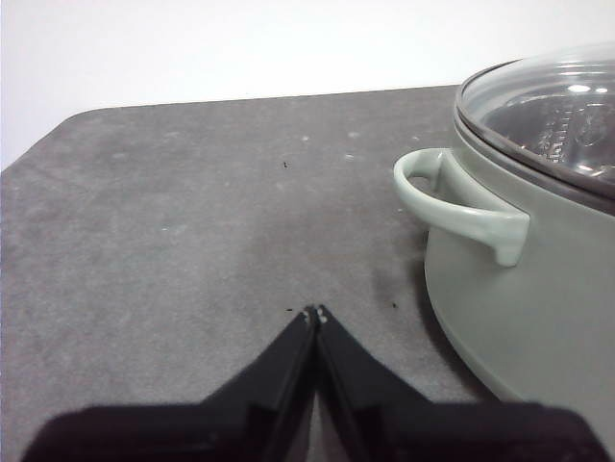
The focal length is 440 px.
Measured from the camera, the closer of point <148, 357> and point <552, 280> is point <552, 280>.
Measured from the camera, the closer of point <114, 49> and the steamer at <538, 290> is the steamer at <538, 290>.
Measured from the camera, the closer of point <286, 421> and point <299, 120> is point <286, 421>.
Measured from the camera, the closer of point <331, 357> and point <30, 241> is point <331, 357>.
